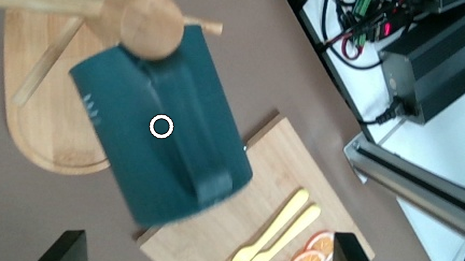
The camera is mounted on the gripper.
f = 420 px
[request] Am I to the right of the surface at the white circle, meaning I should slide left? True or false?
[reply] true
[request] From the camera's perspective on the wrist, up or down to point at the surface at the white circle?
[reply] up
